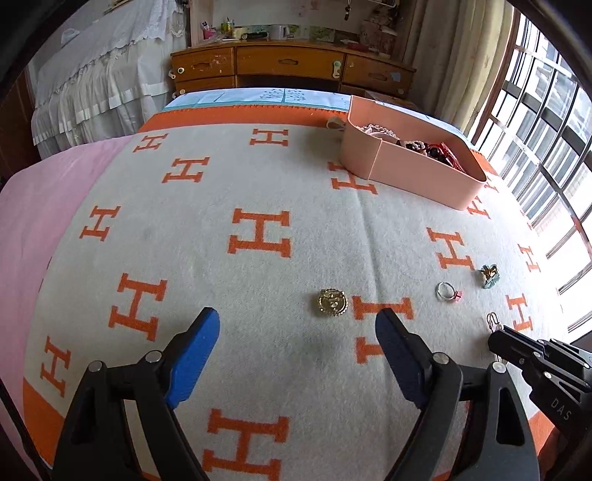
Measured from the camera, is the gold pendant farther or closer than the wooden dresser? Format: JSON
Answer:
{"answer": "closer"}
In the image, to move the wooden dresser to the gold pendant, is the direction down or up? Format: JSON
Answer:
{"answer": "down"}
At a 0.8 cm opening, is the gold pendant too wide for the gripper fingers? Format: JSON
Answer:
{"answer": true}
